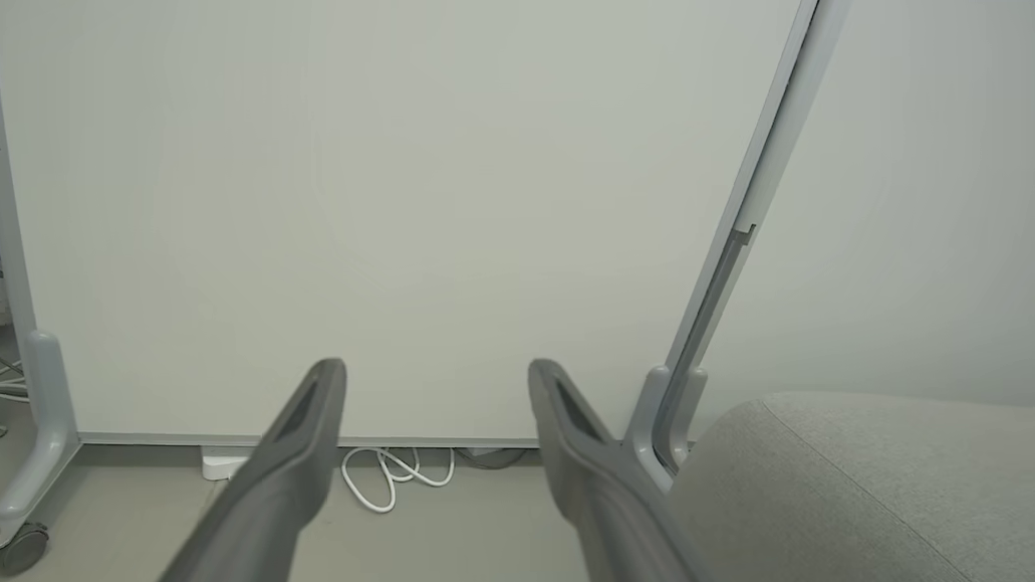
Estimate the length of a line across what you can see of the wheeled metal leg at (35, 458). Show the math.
Physical span ≈ 27.5 cm
Edges: (7, 571), (62, 357)
Apparent span = √((62 - 7)² + (571 - 357)²) = 221 px
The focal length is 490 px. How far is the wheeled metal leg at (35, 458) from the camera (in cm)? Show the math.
Depth = focal length · physical span / apparent span = 490 · 27.5 / 221 = 61.0 cm
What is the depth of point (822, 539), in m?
0.448
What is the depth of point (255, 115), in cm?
57.3
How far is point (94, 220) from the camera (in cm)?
59.1
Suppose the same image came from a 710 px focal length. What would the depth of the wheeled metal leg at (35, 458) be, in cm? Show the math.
Depth = focal length · physical span / apparent span = 710 · 27.5 / 221 = 88.3 cm
